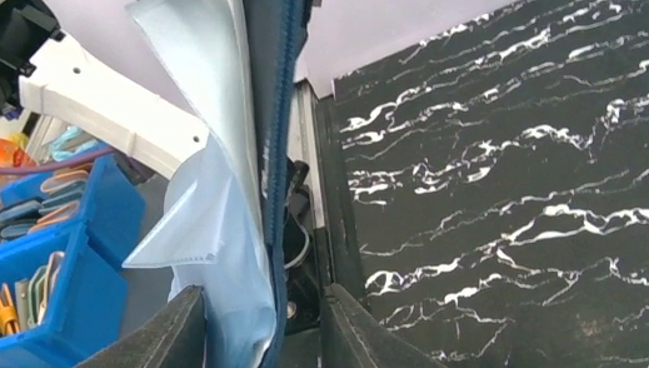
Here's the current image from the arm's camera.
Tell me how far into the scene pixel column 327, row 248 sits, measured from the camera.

The camera is 588 mm from pixel column 327, row 248.

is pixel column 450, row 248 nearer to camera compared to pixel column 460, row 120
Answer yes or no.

Yes

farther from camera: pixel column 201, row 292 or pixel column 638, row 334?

Pixel column 638, row 334, it's more distant.

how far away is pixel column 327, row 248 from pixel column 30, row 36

It comes to 351 mm.

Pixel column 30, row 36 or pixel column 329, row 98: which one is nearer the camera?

Pixel column 30, row 36, it seems.

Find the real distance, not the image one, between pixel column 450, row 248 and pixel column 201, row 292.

Close to 422 mm.

